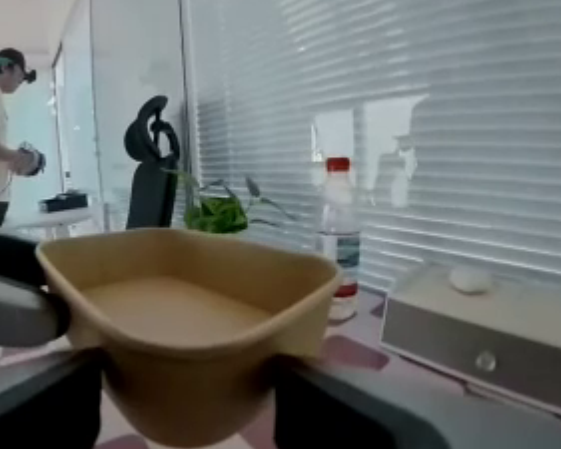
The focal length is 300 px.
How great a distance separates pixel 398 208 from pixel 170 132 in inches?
25.17

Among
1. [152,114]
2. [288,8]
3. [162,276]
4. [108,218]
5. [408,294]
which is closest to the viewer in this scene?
[162,276]

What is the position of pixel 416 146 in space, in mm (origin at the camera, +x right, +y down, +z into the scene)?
(221, -120, 479)

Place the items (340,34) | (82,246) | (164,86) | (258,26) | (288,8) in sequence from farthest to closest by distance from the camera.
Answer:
(164,86) > (258,26) > (288,8) > (340,34) > (82,246)

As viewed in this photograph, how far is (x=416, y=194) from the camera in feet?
1.622

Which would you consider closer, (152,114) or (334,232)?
(334,232)

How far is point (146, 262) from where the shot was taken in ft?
0.546

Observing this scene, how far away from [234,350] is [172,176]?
59.8 cm

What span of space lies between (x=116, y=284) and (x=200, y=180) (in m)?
0.770

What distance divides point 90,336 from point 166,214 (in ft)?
1.915

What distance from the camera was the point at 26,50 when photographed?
7.499ft

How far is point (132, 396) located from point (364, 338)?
36.0cm

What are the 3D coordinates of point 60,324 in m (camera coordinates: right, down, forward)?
(-0.087, 0.043, 0.099)

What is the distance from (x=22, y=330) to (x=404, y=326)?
360 millimetres

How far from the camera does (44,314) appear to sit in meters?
0.093

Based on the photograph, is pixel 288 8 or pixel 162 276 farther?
pixel 288 8

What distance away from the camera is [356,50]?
1.649 feet

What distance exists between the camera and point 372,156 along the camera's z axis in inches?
21.02

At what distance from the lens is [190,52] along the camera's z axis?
31.51 inches

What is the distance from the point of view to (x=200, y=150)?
0.864 metres

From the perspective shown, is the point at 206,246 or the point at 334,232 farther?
the point at 334,232

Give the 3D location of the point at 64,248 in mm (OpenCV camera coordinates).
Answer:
(-116, 15, 136)

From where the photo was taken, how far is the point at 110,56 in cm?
121.4
